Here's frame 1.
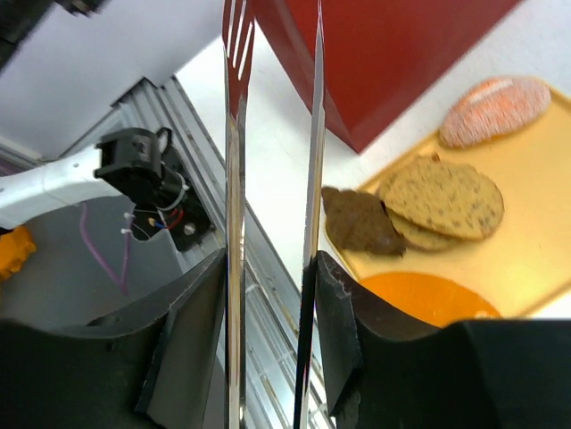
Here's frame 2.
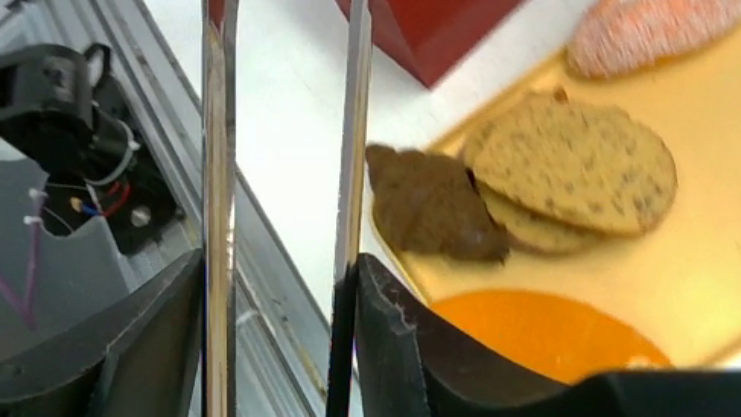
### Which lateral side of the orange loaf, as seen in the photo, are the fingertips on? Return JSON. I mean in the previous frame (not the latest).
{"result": "left"}

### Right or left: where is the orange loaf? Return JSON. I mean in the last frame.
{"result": "right"}

